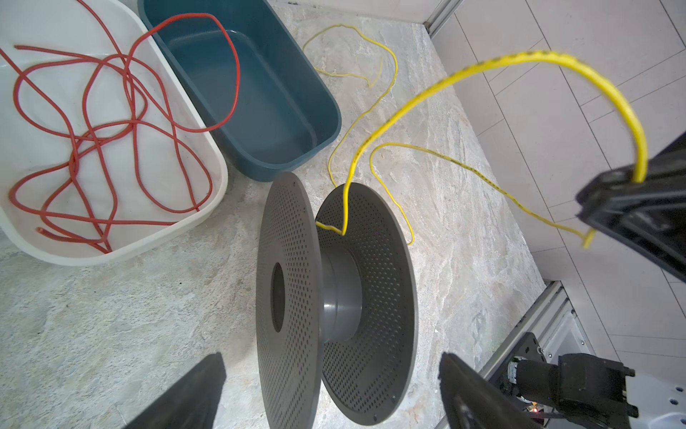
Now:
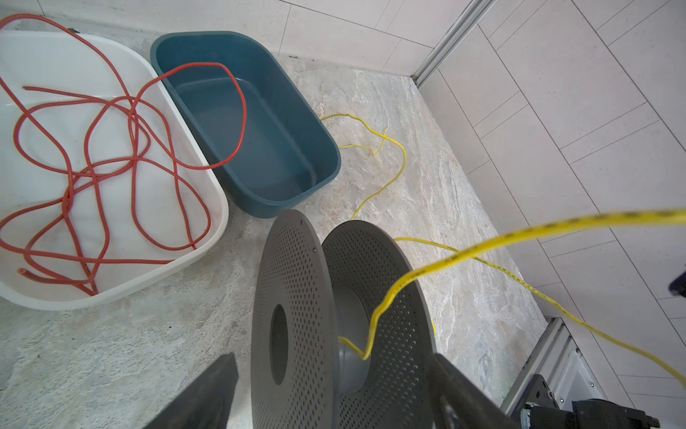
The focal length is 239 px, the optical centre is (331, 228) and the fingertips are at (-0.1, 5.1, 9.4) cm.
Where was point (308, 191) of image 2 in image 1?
[308, 153]
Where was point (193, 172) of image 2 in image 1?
[191, 135]
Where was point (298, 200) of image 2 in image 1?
[298, 163]
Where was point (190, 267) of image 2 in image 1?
[196, 229]
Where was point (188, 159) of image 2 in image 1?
[186, 121]
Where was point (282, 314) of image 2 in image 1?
[280, 272]
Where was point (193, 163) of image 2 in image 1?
[190, 125]
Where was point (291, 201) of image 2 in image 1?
[291, 164]
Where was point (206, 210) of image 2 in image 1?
[207, 173]
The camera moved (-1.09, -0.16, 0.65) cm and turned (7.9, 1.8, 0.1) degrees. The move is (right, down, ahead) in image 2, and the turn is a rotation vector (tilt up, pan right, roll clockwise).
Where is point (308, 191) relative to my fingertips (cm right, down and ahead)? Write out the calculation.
In image 1: (308, 153)
Lens distortion: small
With the camera's turn undone = (308, 153) rotated by (-7.9, -1.8, -0.1) degrees = (301, 188)
Shift in x = 301 − 308 = -7 px, too small to triangulate
Estimated depth ≈ 30.1 cm
Right of the camera ≈ -2.9 cm
Down from the camera ≈ -4.3 cm
Offset = (right, down, depth) − fingertips = (-2.9, -4.3, 30.1) − (-0.1, 5.1, 9.4) = (-2.8, -9.4, 20.7) cm
Between the fingers? no
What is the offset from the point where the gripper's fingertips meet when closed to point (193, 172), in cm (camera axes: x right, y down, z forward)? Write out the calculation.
In image 1: (191, 135)
Lens distortion: small
With the camera's turn undone = (191, 135) rotated by (-7.9, -1.8, -0.1) degrees = (187, 170)
Shift in x = 187 − 193 = -6 px, too small to triangulate
Estimated depth ≈ 26.9 cm
Right of the camera ≈ -15.5 cm
Down from the camera ≈ -5.9 cm
Offset = (right, down, depth) − fingertips = (-15.5, -5.9, 26.9) − (-0.1, 5.1, 9.4) = (-15.4, -11.0, 17.5) cm
Between the fingers? no
